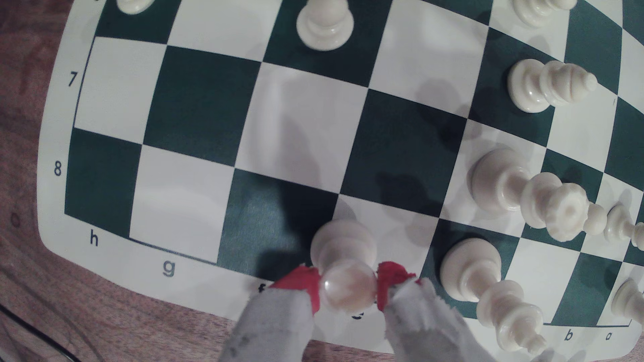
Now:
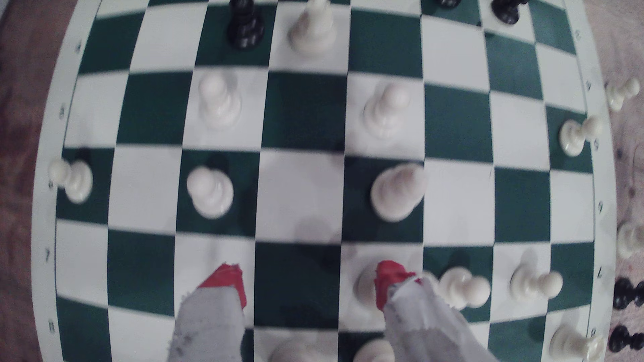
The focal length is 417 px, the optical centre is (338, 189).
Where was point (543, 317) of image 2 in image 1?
[620, 263]
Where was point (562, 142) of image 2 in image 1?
out of view
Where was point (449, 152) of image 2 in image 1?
[588, 60]
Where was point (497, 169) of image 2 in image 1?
[620, 101]
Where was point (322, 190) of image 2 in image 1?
[461, 51]
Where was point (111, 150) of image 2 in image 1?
out of view
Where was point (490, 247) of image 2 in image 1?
[600, 174]
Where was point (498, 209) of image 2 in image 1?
[615, 138]
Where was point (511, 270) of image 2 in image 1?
[610, 205]
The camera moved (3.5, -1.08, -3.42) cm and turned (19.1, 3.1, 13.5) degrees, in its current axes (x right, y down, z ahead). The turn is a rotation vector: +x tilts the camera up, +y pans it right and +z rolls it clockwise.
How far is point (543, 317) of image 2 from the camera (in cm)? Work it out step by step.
Same point in image 1: (620, 263)
Lens distortion: too large to triangulate
Depth by eye ≈ 18.2 cm
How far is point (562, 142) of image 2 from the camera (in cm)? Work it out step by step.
Same point in image 1: out of view, so can't triangulate
Depth by eye ≈ 19.5 cm
